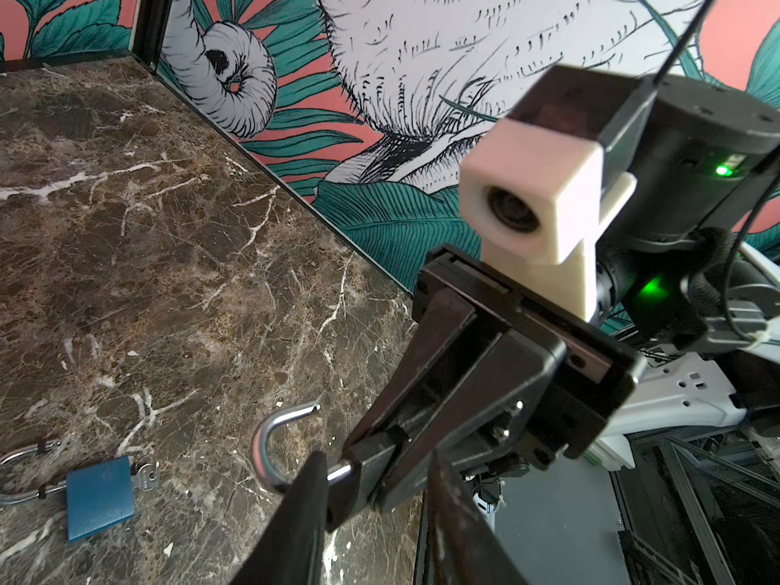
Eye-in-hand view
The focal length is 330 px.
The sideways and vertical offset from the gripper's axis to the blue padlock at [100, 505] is 204 mm left and 170 mm down.
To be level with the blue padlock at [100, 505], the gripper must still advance 94 mm.
